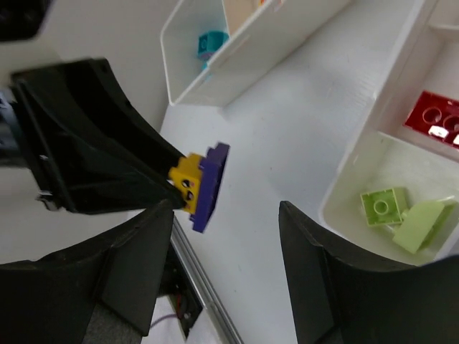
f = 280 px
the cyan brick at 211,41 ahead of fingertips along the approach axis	36 cm
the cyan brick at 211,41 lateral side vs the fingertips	left
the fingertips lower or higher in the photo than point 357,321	higher
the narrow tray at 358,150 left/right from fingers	right by 11 cm
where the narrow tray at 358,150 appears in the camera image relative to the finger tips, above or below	above
